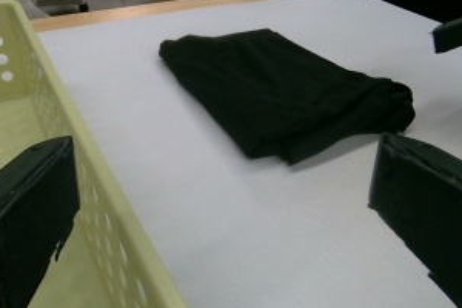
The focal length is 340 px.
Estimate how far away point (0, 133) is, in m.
0.258
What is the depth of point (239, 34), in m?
0.401
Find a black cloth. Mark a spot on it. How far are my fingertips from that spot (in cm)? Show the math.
Where the fingertips would meet: at (216, 151), depth ≈ 11.4 cm
Black cloth: at (288, 102), depth ≈ 29.4 cm
Ahead = object depth − fingertip depth = 29.4 − 11.4 = 18.0 cm
Right of the fingertips ≈ 7.9 cm
Down from the fingertips ≈ -3.1 cm
Straight-line distance = √(ahead² + right² + down²) = √(18.0² + 7.9² + (-3.1)²) = 19.9 cm
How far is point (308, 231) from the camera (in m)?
0.212
